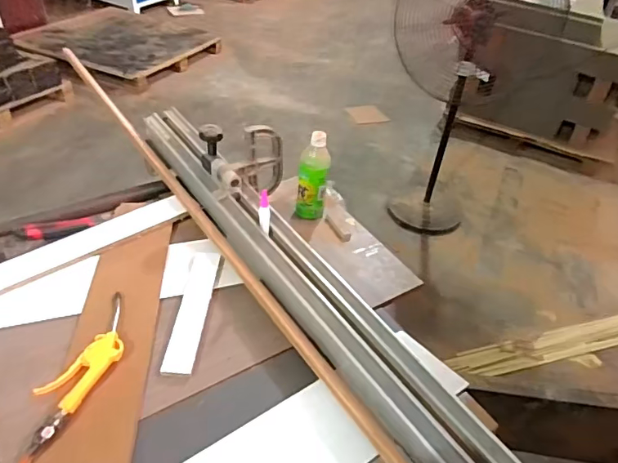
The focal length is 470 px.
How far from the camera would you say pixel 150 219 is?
1010 mm

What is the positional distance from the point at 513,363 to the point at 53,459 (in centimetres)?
159.3

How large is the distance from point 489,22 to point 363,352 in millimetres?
1618

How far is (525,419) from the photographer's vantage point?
1.194m

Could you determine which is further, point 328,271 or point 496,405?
point 496,405

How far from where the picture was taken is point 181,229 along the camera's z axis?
3.329 feet

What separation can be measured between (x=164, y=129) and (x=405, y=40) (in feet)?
3.734

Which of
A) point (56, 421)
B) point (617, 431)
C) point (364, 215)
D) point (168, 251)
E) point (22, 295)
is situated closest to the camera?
point (56, 421)

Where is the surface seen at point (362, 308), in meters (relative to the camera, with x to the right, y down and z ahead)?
(0.087, 0.125, 0.752)

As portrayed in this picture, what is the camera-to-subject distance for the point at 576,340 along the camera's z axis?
1.826m

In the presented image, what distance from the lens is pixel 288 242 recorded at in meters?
0.865

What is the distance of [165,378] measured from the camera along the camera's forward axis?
74.1 cm

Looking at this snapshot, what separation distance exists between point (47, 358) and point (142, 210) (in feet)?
1.212

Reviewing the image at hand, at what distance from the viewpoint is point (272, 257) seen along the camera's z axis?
852 mm

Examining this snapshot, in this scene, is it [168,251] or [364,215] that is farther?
[364,215]

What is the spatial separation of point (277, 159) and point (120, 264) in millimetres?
381

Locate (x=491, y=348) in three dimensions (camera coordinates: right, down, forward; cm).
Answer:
(74.1, 47.5, 185.3)

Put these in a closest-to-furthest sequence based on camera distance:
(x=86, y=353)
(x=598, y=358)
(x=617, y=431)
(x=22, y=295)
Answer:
1. (x=86, y=353)
2. (x=22, y=295)
3. (x=617, y=431)
4. (x=598, y=358)

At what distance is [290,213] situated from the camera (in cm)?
112.6

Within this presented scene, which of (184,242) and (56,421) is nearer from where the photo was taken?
(56,421)

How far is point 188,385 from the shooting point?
738 millimetres

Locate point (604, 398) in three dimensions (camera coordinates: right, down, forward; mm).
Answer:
(842, 478, 1283)

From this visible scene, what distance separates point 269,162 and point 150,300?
378 mm
